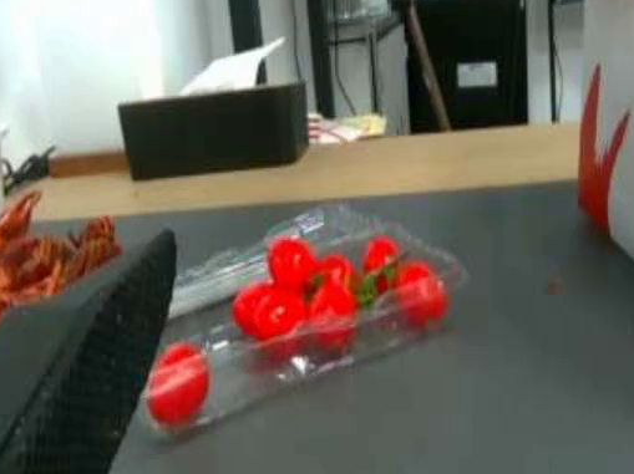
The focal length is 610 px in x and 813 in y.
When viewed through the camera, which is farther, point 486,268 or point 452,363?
point 486,268

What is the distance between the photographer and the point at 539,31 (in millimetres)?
2587

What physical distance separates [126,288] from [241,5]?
3.068ft

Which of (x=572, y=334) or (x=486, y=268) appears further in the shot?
(x=486, y=268)

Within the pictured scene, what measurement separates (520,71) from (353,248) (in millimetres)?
2441

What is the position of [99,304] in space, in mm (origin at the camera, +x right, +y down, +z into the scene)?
(-34, 8, 98)

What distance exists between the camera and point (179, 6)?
3.146 ft

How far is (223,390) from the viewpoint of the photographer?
0.324 meters

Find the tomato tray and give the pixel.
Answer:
(307, 311)

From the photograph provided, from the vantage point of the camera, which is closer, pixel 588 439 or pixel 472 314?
pixel 588 439

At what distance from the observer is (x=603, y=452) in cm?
25.2

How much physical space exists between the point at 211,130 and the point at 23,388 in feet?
2.472

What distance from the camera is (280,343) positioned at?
318mm

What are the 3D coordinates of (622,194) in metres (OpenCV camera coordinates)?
(0.201, -0.021, 0.381)

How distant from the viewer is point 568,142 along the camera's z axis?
0.689m

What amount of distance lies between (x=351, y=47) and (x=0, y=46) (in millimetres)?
1293

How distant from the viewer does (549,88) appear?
8.607ft

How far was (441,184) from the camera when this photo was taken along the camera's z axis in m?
0.630
